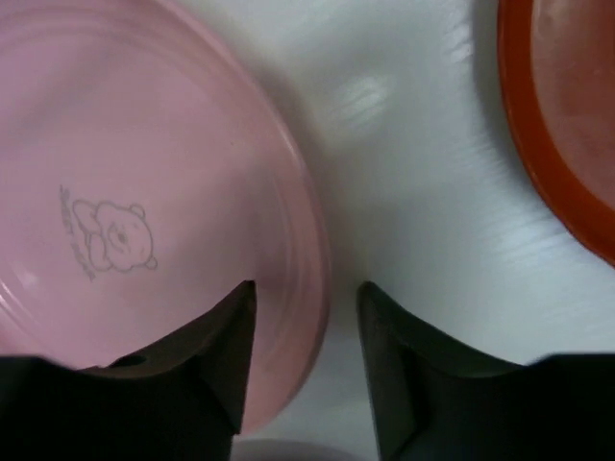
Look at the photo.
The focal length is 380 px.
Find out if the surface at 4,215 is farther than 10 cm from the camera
Yep
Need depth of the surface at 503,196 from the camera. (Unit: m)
0.13 m
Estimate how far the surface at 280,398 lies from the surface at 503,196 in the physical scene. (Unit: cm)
12 cm
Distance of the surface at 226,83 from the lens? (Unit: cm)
13 cm
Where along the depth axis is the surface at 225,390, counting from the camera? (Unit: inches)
4 in
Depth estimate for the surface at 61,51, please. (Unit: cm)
14 cm
